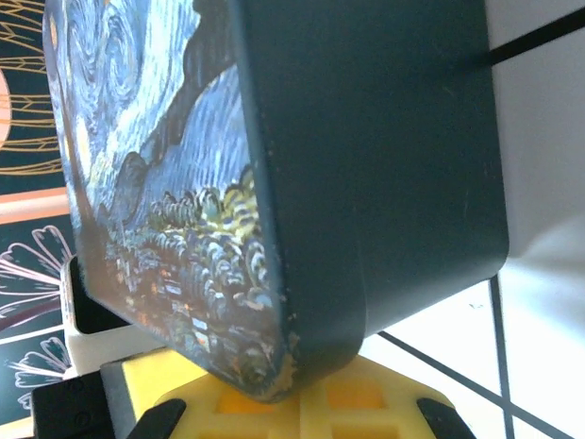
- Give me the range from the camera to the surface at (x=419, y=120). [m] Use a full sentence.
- The surface at (x=419, y=120) has a depth from the camera of 0.071 meters.
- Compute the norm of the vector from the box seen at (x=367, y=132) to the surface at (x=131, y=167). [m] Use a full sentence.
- The straight-line distance between the box seen at (x=367, y=132) and the surface at (x=131, y=167) is 0.058 meters.
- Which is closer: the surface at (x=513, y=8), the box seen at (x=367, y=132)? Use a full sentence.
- In this photo, of the surface at (x=513, y=8) and the box seen at (x=367, y=132), the one closer to the camera is the box seen at (x=367, y=132).
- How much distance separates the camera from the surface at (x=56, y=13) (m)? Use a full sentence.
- The surface at (x=56, y=13) appears at a camera distance of 0.122 meters.
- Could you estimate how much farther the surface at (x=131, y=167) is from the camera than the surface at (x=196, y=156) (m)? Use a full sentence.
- The camera's distance to the surface at (x=131, y=167) is greater than its distance to the surface at (x=196, y=156) by 0.026 meters.
